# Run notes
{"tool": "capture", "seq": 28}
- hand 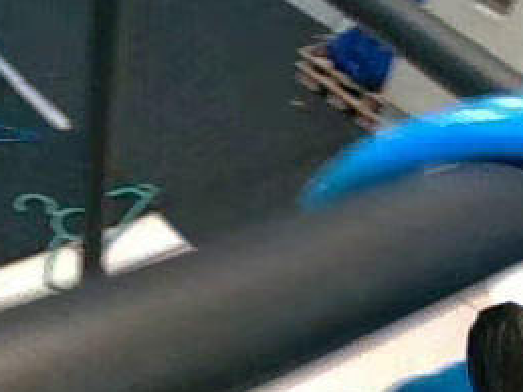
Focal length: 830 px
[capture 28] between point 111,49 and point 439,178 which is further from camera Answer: Point 111,49.
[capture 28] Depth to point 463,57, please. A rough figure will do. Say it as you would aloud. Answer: Twenty-seven centimetres.
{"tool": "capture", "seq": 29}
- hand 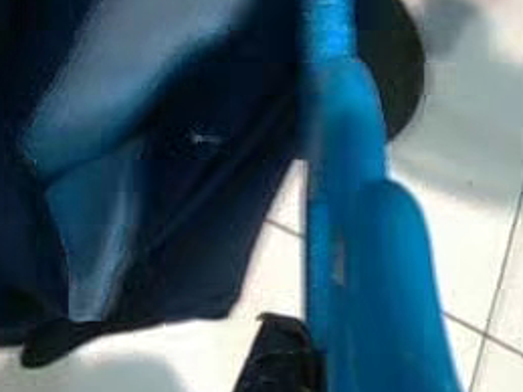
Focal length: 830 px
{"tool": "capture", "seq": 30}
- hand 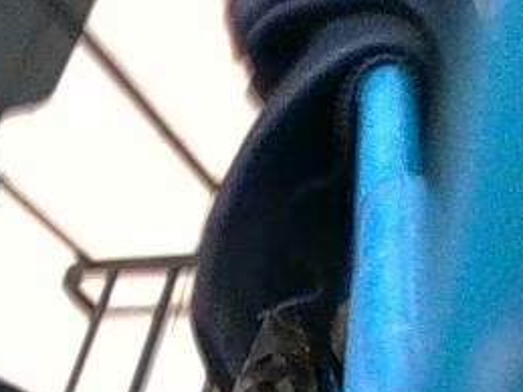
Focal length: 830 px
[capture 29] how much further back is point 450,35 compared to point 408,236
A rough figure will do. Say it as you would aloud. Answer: Ninety-five centimetres.
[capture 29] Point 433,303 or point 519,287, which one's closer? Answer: Point 433,303.
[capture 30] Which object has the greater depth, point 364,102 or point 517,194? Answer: Point 364,102.
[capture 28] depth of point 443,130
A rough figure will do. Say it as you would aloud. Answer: Ten centimetres.
